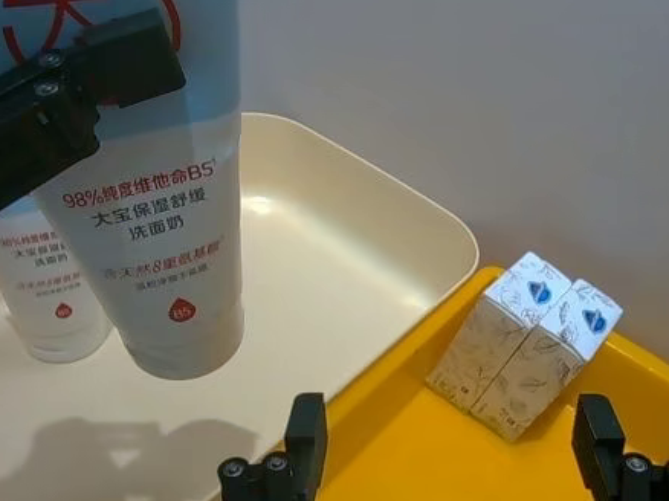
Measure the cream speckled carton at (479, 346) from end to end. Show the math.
Physical size ≈ 11.2 cm
Endpoints: (441, 393), (548, 263)
Size in pixels = √((548 - 441)² + (393 - 263)²) = 168 px
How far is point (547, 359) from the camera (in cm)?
34.4
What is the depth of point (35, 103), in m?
0.123
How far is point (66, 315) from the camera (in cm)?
35.0
